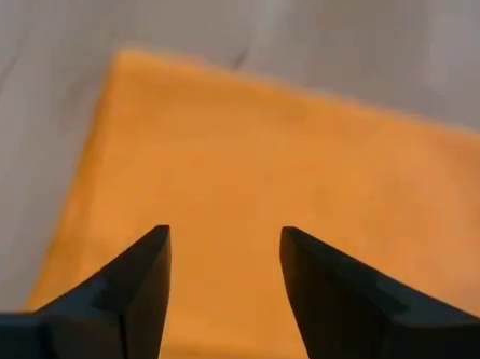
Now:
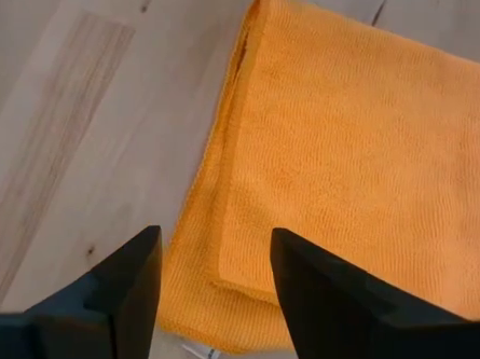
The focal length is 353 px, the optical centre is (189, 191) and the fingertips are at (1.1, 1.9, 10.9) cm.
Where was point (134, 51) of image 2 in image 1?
out of view
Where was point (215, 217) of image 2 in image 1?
[75, 263]
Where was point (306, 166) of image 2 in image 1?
[165, 208]
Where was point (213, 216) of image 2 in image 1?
[73, 262]
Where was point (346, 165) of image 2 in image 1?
[205, 203]
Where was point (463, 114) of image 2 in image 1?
[318, 149]
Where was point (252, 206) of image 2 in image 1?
[111, 250]
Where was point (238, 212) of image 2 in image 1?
[96, 258]
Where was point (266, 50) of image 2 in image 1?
[126, 102]
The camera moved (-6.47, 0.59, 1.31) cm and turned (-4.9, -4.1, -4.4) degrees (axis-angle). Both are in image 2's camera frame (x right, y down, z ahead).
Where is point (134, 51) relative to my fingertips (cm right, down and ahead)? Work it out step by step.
Same point in image 1: out of view, so can't triangulate
Depth ≈ 20.5 cm
Right of the camera = (x − centre x) × depth / focal length = (134 − 189) × 20.5 / 353 = -3.2 cm
Down from the camera = (y − centre y) × depth / focal length = (51 − 191) × 20.5 / 353 = -8.1 cm
Offset = (right, down, depth) − fingertips = (-3.2, -8.1, 20.5) − (1.1, 1.9, 10.9) = (-4.3, -10.0, 9.6) cm
Would the fingertips close on that exact spot? no
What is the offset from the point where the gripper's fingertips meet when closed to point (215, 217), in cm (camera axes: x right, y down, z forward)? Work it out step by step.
Same point in image 1: (75, 263)
Lens distortion: small
With the camera's turn undone = (75, 263) rotated by (4.9, 4.1, 4.4) degrees = (100, 223)
Parallax in x = 100 − 215 = -115 px
Pixels from centre = 100 − 189 = -89 px
Depth = (focal length × move right − pixels from centre × move ahead) / parallax = (353 × (-6.47) − (-89) × 1.31) / (-115) = (-2283.91 − (-116.59)) / (-115) = -2167.32 / (-115) = 18.8 cm
Right of the camera = (x − centre x) × depth / focal length = (215 − 189) × 18.8 / 353 = 1.4 cm
Down from the camera = (y − centre y) × depth / focal length = (217 − 191) × 18.8 / 353 = 1.4 cm
Offset = (right, down, depth) − fingertips = (1.4, 1.4, 18.8) − (1.1, 1.9, 10.9) = (0.3, -0.5, 7.9) cm
Would the fingertips close on that exact spot? no
